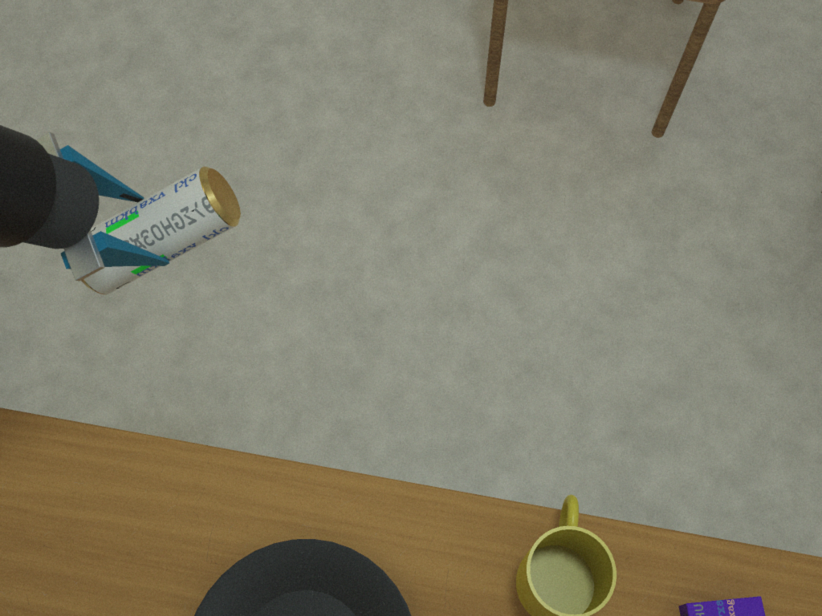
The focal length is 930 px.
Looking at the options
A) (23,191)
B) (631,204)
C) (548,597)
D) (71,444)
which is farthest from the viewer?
(631,204)

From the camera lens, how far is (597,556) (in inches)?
33.56

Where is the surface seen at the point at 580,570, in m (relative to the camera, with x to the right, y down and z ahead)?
(0.165, 0.256, 0.902)

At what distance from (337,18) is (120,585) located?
5.263 ft

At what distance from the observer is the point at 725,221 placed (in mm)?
1970

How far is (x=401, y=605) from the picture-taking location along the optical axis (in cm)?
87.8

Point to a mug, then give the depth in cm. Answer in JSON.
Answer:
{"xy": [567, 569], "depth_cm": 90.2}

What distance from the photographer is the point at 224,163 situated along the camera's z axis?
2039mm

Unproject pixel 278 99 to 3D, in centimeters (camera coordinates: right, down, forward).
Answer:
(-30.1, -47.2, 210.2)

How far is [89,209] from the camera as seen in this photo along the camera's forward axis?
615 mm

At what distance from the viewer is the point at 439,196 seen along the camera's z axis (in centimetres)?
200.1

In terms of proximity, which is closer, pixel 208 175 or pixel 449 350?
pixel 208 175

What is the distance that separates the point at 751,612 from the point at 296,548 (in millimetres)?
433

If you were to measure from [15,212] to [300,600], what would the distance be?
50.3 centimetres

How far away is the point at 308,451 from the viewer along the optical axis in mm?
1788

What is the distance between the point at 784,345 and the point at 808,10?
0.861m

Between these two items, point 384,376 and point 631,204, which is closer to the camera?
point 384,376

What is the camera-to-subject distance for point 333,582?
0.896 meters
